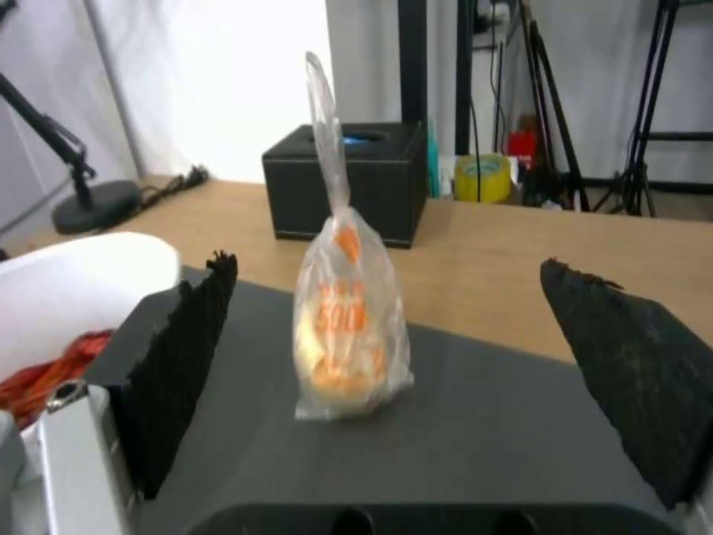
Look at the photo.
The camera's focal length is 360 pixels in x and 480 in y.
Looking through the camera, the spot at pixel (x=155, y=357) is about 8 centimetres away.
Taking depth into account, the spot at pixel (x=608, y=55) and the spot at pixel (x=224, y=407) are 256 centimetres apart.
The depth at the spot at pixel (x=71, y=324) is 35 centimetres.
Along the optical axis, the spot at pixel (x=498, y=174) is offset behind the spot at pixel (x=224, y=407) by 48 centimetres.
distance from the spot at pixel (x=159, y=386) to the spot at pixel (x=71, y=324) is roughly 36 centimetres
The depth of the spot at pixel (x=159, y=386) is 8 centimetres.
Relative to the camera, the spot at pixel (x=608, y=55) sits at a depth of 206 centimetres.
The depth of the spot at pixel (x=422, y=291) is 39 centimetres.
